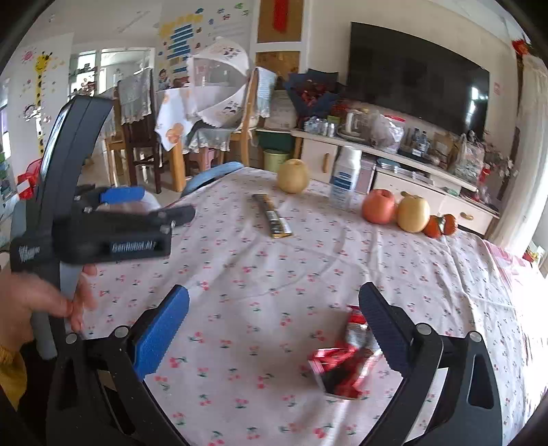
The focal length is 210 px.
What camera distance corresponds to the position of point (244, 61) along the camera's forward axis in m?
1.08

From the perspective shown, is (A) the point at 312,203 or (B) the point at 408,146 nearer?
(A) the point at 312,203

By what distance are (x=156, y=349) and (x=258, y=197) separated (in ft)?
1.29

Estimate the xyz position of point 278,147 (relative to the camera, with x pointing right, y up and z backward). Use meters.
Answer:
(0.025, 0.628, -1.568)

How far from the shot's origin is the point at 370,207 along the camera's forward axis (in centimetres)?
39.8

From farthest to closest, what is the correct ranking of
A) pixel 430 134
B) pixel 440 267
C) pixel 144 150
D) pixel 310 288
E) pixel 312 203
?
1. pixel 144 150
2. pixel 430 134
3. pixel 312 203
4. pixel 440 267
5. pixel 310 288

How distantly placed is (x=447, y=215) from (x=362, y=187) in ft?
3.32

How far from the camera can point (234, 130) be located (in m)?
1.37

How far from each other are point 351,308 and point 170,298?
0.21 m

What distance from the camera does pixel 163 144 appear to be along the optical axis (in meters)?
1.22

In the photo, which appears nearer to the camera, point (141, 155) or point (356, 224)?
point (356, 224)

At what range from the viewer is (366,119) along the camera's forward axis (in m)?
1.27

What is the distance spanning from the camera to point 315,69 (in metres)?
1.32

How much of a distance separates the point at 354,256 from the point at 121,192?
33.8 centimetres

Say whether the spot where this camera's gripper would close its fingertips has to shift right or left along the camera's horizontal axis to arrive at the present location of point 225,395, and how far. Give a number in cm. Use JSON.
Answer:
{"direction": "left", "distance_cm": 4.7}

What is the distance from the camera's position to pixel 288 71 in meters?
1.40

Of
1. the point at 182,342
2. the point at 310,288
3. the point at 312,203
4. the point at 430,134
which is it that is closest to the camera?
the point at 182,342

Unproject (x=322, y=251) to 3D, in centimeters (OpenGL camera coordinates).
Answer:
(7.4, -3.9, -32.6)

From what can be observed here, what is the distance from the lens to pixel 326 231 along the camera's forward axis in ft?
1.23

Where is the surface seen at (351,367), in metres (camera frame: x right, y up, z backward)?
(0.070, -0.129, -0.154)

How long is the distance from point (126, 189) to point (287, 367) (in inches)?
10.04

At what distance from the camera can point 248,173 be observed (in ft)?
1.94

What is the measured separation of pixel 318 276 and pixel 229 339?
14.6cm

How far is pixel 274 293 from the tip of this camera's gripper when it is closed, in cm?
13.0

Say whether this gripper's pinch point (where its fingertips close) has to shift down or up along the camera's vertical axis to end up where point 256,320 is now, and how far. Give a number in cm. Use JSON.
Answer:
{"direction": "down", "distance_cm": 6.7}

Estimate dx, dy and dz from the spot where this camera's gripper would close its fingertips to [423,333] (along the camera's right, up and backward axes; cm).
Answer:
(5.7, -0.5, 6.9)

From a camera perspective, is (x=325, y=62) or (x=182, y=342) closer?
(x=182, y=342)
